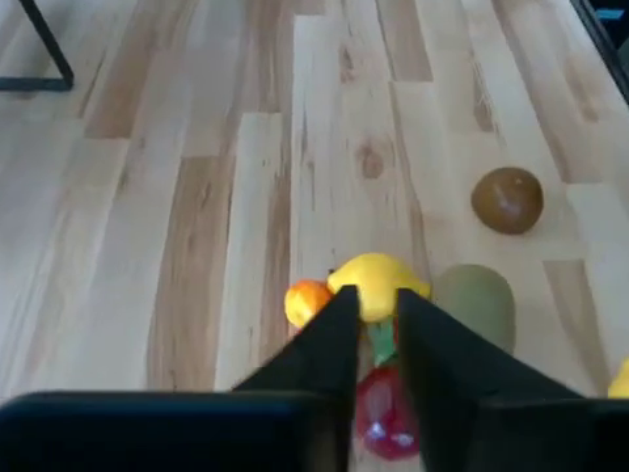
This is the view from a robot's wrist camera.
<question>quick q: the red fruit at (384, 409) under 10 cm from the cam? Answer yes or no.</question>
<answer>No.</answer>
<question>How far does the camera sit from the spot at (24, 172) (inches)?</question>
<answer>13.2</answer>
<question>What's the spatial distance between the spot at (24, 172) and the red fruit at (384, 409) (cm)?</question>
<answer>31.7</answer>
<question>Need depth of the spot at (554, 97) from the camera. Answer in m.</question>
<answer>0.386</answer>
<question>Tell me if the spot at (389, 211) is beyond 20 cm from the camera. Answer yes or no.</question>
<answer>Yes.</answer>
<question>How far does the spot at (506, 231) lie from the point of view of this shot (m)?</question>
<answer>0.304</answer>
